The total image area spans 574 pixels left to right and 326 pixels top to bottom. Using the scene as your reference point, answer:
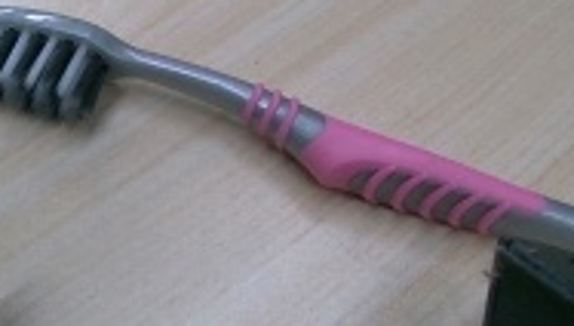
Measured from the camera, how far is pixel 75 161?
12.0 cm

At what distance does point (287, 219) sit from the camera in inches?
4.73

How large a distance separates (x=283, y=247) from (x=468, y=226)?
0.03m

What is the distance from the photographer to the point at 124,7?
0.473ft

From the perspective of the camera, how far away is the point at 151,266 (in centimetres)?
11.0

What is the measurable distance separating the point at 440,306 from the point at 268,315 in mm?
29

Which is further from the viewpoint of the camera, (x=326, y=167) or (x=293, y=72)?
(x=293, y=72)

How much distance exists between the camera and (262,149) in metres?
0.13

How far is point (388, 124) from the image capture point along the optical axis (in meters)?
0.14

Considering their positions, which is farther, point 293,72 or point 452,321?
point 293,72

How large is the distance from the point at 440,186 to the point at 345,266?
0.068ft

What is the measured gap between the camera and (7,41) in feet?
0.40

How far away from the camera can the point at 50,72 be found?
0.12 metres

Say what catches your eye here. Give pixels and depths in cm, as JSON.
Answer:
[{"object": "toothbrush", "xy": [314, 143], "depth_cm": 12.0}]

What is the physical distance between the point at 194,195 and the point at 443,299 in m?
0.05

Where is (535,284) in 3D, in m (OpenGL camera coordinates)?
(0.029, -0.015, -0.085)

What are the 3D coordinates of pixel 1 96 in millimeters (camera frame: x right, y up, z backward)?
(-55, 13, -123)
